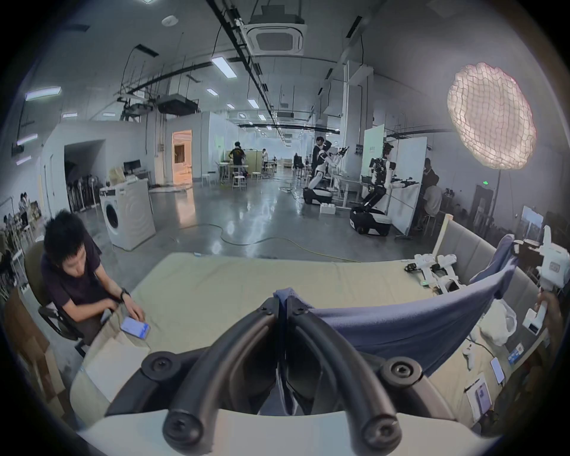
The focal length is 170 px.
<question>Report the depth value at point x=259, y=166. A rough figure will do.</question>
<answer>Roughly 606 centimeters.</answer>
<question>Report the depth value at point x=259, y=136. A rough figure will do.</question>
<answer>Roughly 613 centimeters.</answer>
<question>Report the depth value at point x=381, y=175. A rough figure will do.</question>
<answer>Roughly 231 centimeters.</answer>
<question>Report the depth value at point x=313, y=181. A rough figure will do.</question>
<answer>Roughly 386 centimeters.</answer>
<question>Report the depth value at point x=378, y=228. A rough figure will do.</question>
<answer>Roughly 245 centimeters.</answer>
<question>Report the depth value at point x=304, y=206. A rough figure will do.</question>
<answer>Roughly 387 centimeters.</answer>
